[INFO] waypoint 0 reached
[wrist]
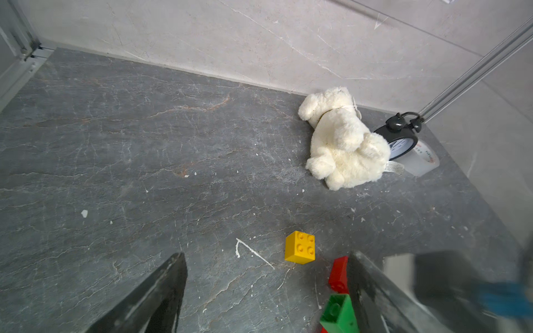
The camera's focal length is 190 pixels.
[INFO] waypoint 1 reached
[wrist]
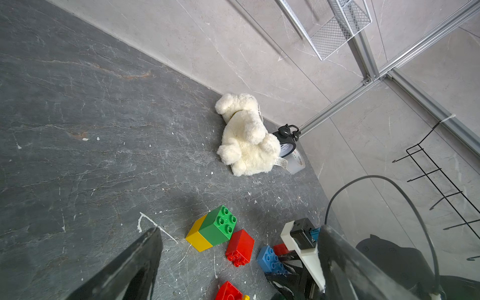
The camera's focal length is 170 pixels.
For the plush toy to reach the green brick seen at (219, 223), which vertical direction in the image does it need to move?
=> down
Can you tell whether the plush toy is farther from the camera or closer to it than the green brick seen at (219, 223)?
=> farther
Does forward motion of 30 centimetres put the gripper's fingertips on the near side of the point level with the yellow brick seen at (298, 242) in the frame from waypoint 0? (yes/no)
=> no
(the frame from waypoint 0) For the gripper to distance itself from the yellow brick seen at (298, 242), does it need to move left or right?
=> left
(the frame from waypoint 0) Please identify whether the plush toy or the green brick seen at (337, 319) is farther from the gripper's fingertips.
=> the plush toy
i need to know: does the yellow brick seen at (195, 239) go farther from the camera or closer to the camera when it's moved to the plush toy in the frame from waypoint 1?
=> farther
